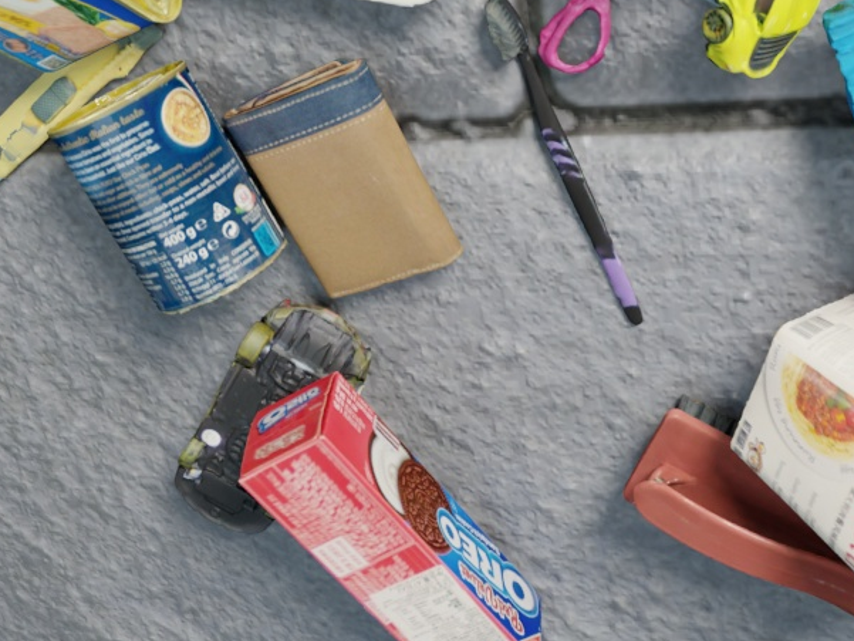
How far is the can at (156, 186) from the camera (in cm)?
66.6
